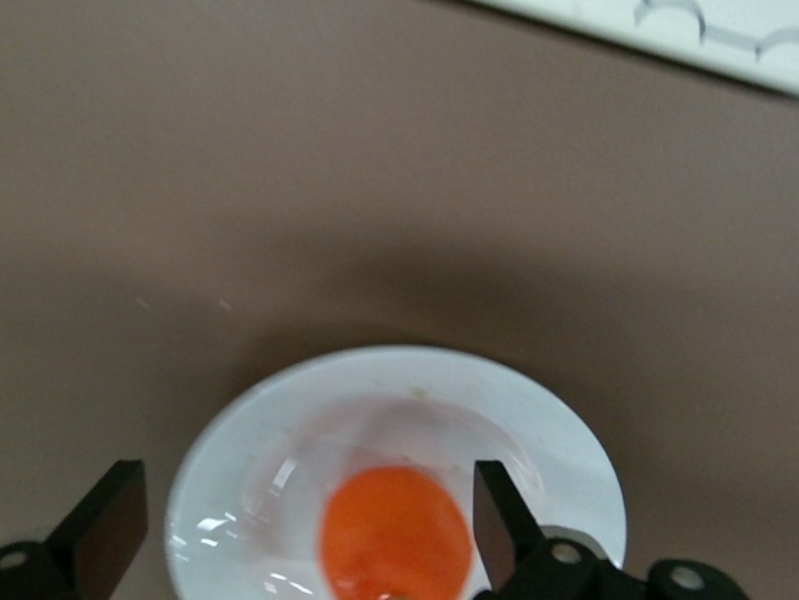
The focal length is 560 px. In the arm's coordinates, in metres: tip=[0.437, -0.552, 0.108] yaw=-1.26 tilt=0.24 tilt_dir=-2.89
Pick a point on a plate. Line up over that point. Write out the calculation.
Plate: pixel (243, 444)
Spot straight below the gripper: (327, 313)
Gap right in the picture ≈ -0.040 m
Gap up in the picture ≈ -0.052 m
Picture right, in the arm's axes = (cos(yaw), sin(yaw)) = (cos(-1.26), sin(-1.26)) = (0.306, -0.952)
Picture up, in the arm's axes = (-sin(yaw), cos(yaw)) = (0.952, 0.306)
Move = gap right · picture right + gap up · picture up = -0.040 · (0.306, -0.952) + (-0.052) · (0.952, 0.306) = (-0.062, 0.022) m
Target = tip + move = (0.437, -0.552) + (-0.062, 0.022) = (0.375, -0.530) m
Length of the move = √((-0.062)² + 0.022²) = 0.066 m
Already lined up (within 0.02 m)? 0.066 ≥ 0.02, so no
